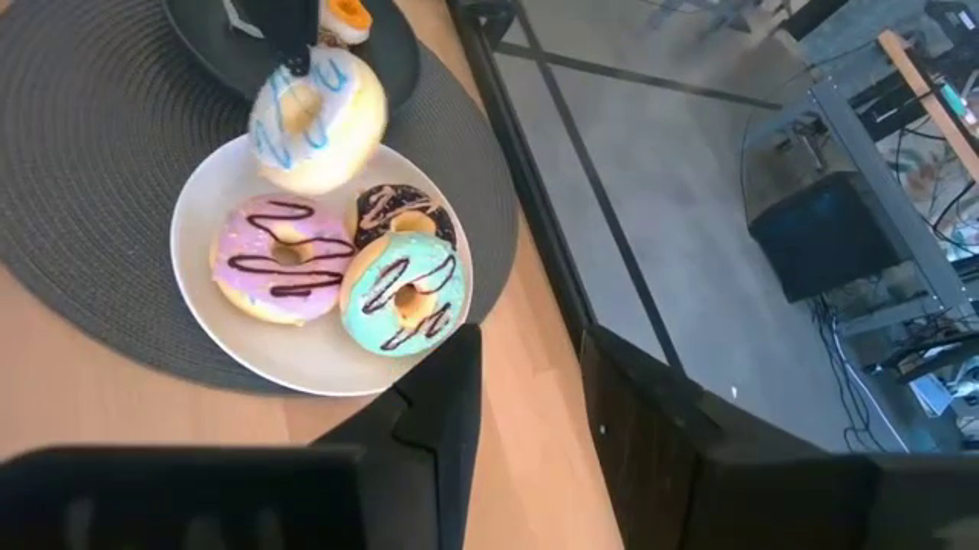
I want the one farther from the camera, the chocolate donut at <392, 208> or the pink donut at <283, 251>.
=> chocolate donut
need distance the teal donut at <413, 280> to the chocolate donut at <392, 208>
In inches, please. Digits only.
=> 2.8
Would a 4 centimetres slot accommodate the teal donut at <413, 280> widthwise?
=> No.
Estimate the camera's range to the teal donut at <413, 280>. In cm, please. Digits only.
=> 31.0
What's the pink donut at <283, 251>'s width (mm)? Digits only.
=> 72
